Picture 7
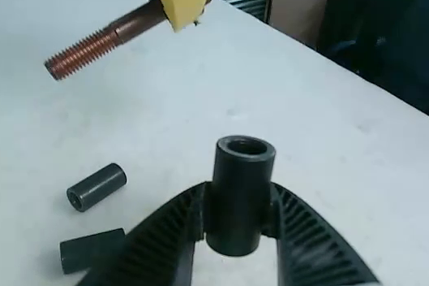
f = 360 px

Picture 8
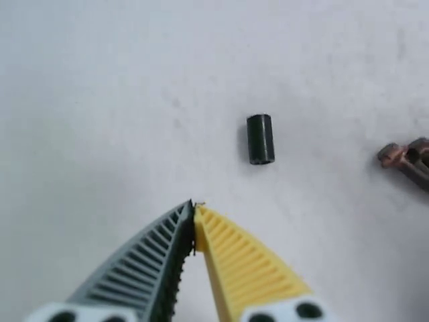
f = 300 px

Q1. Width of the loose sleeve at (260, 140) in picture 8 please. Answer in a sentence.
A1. The loose sleeve at (260, 140) in picture 8 is roughly 1.9 centimeters across.

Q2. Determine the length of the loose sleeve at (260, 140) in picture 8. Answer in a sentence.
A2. Lengthwise, the loose sleeve at (260, 140) in picture 8 comes in at around 3.7 centimeters.

